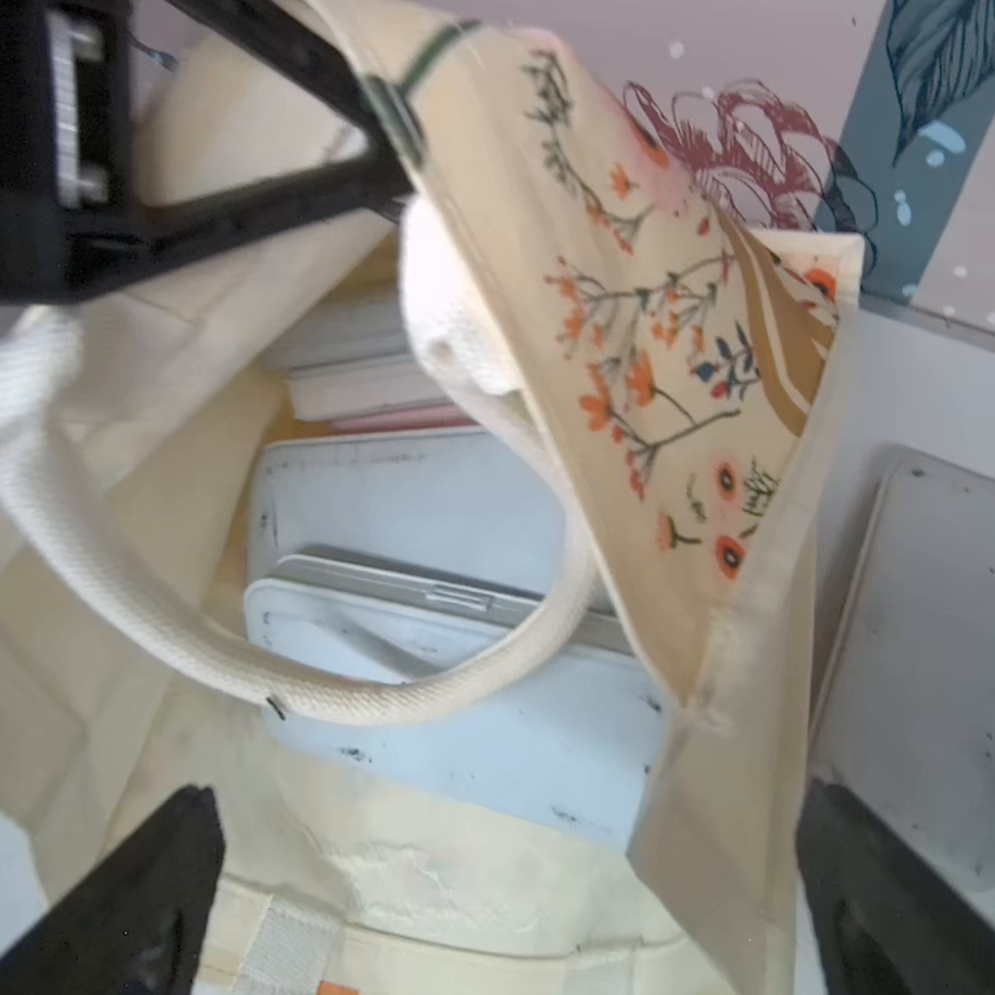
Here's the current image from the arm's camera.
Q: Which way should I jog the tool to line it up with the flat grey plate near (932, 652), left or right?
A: Right
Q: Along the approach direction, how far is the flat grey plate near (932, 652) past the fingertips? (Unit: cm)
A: 20 cm
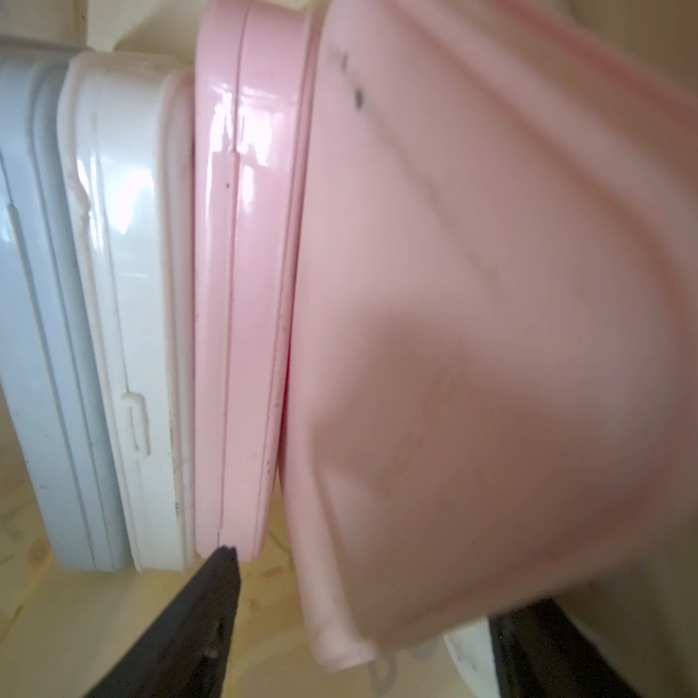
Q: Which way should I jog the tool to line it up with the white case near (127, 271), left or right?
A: Left
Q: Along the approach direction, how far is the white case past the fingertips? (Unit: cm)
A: 4 cm
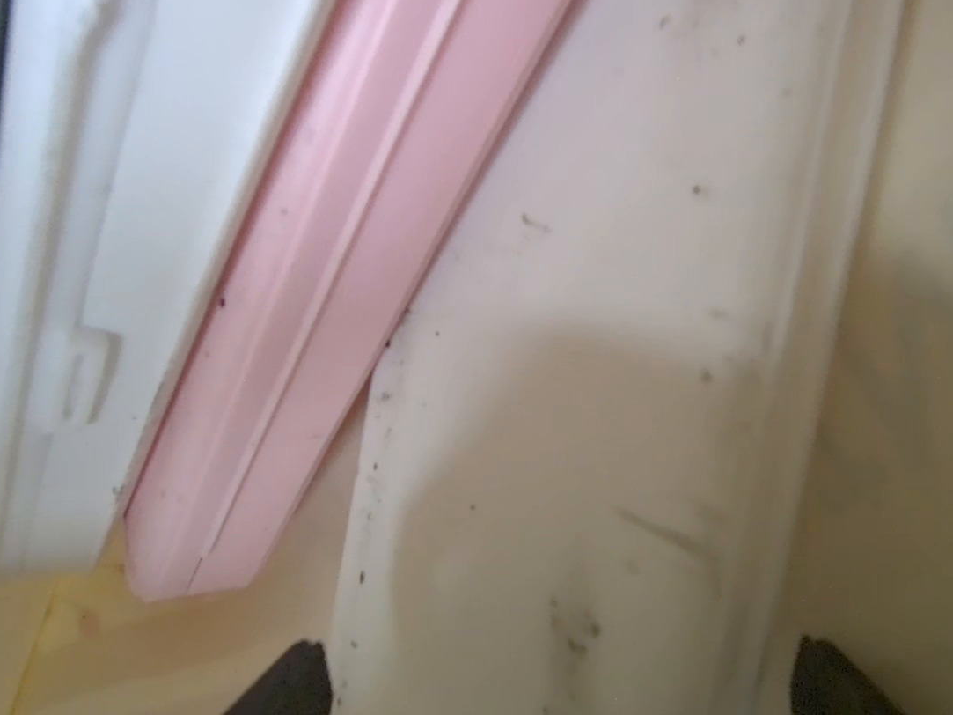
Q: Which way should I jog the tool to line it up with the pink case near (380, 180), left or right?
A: Left
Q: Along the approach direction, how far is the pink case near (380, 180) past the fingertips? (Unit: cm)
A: 3 cm
